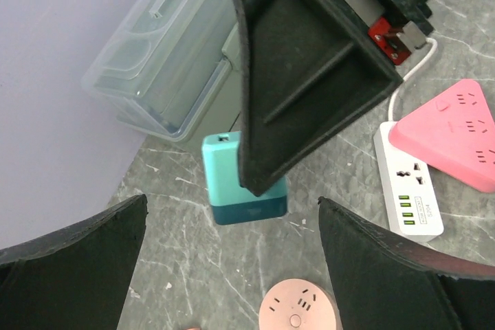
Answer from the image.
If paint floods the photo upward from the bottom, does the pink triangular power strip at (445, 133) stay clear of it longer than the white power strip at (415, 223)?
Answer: Yes.
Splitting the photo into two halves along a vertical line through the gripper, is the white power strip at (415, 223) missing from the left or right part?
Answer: Left.
